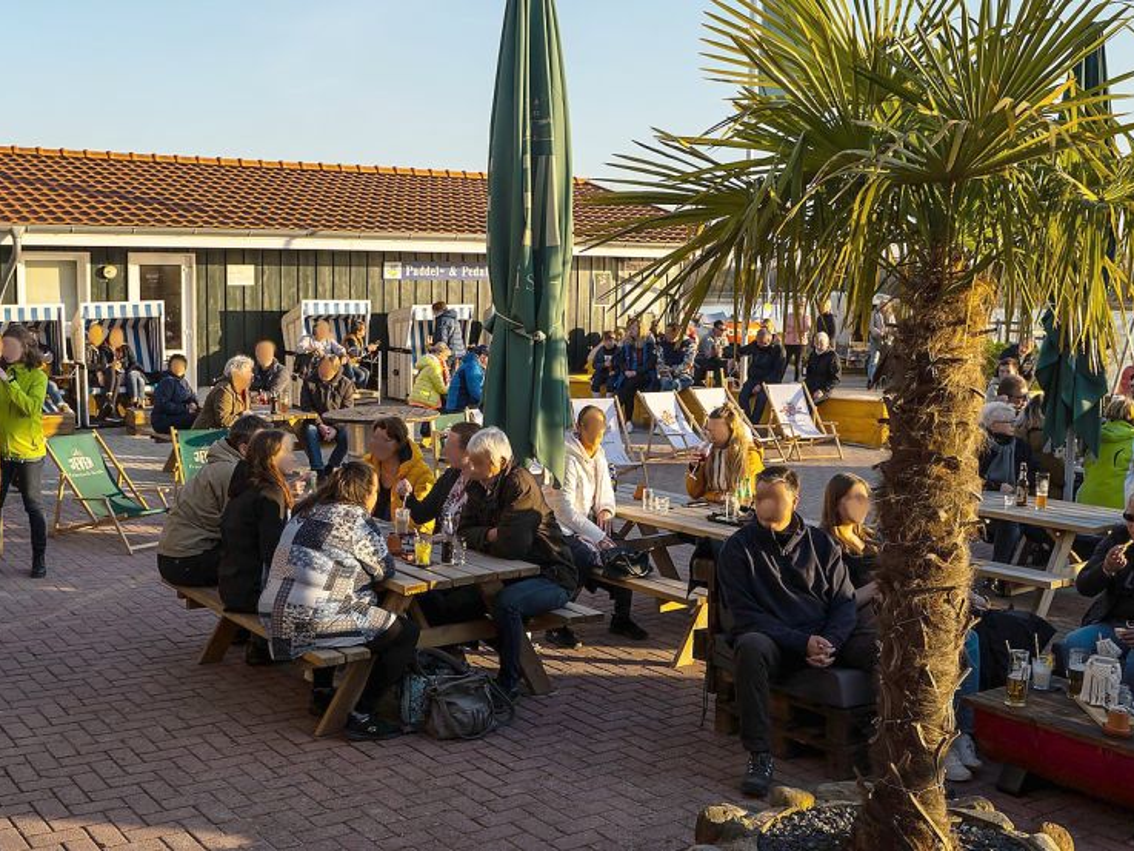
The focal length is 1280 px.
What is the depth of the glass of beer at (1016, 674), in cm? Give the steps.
Endpoints: (1022, 649), (1015, 705)
Physical size ≈ 23.7 cm
Size in pixels = √((1022 - 1015)² + (705 - 649)²) = 56 px
Distance from the camera = focal length × physical size / size in pixels = 1280 × 23.7 / 56 = 541.7 cm
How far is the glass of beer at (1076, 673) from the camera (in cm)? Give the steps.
Endpoints: (1082, 650), (1071, 696)
Physical size ≈ 20.4 cm
Size in pixels = √((1082 - 1071)² + (696 - 650)²) = 47 px
Distance from the camera = focal length × physical size / size in pixels = 1280 × 20.4 / 47 = 555.6 cm
